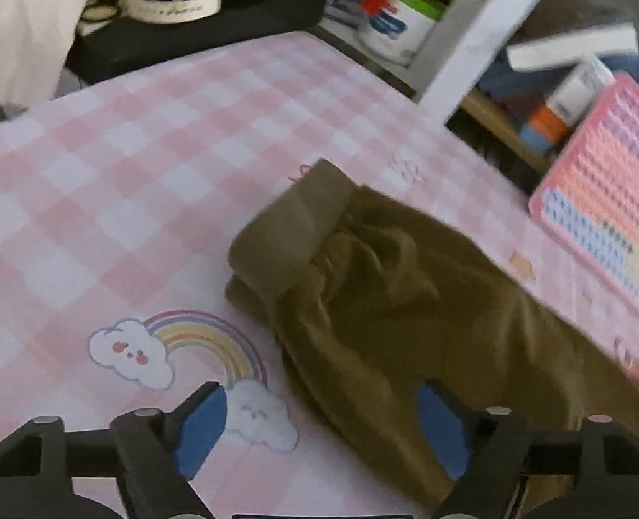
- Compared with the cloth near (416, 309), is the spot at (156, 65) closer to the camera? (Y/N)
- N
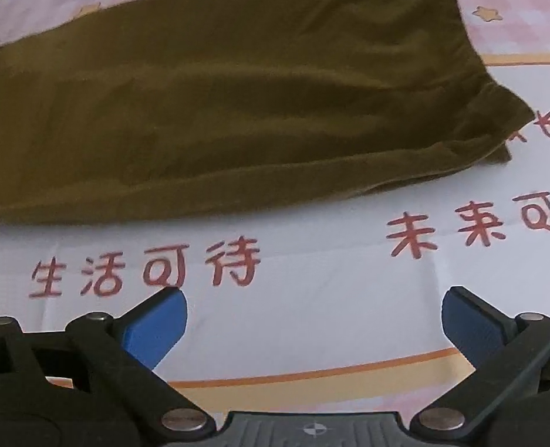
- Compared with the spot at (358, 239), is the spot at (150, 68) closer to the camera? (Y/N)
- N
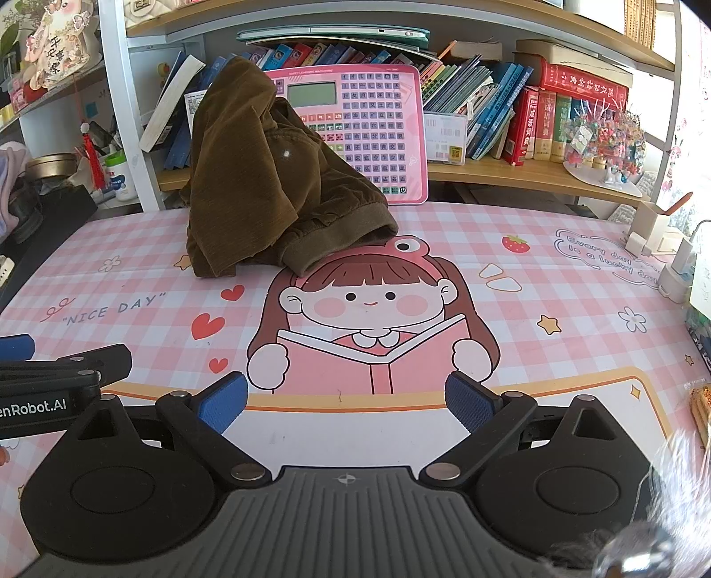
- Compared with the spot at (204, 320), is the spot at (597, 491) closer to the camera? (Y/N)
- Y
